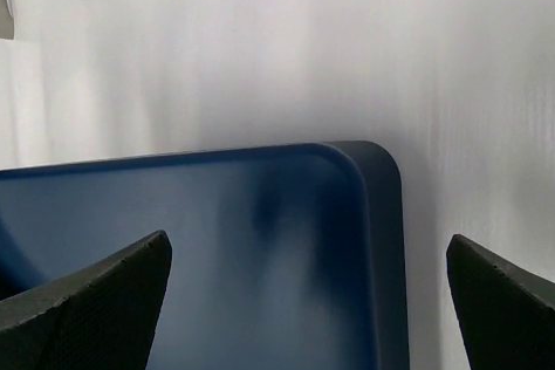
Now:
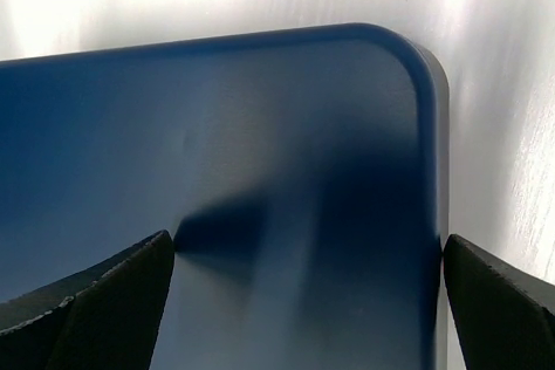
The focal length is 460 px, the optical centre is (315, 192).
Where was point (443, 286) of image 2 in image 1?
moved
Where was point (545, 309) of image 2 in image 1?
on the gripper
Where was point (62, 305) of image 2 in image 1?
on the gripper
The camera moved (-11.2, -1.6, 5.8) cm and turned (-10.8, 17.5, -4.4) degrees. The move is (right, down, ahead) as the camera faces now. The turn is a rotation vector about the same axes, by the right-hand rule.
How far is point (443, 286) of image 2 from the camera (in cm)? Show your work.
In image 1: it moved, so can't triangulate
Depth by eye ≈ 14.7 cm
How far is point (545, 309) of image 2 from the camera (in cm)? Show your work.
In image 1: it moves with the camera, so can't triangulate
Depth by eye ≈ 8.8 cm
